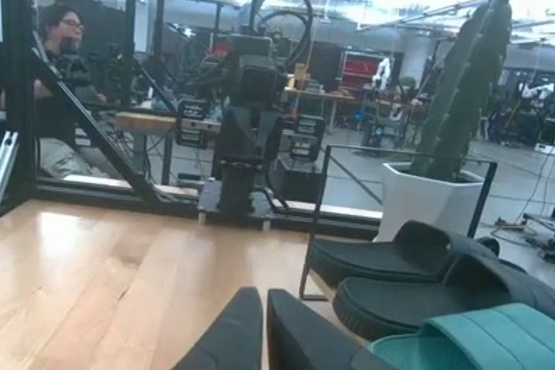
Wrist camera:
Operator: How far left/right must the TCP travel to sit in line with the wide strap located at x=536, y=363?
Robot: Right 170 mm
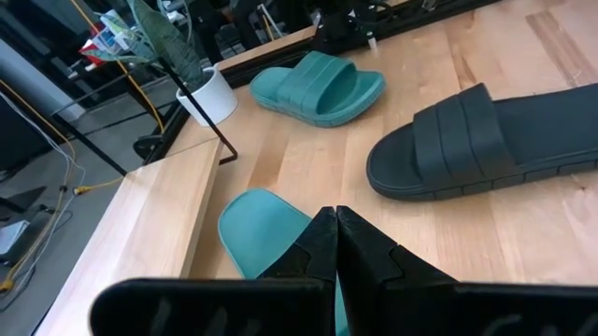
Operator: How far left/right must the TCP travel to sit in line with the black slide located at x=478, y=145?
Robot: Right 131 mm
